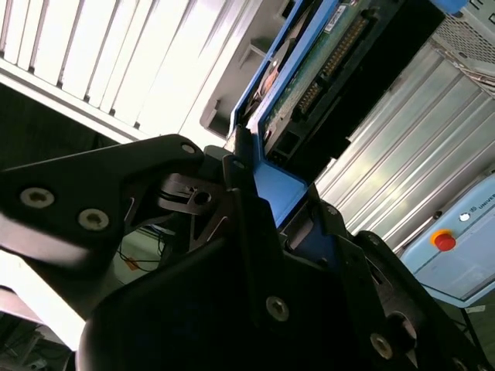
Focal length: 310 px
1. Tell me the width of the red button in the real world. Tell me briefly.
It measures about 3.3 cm.
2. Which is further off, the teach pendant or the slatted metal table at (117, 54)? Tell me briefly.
It would be the teach pendant.
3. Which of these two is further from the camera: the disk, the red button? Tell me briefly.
The red button.
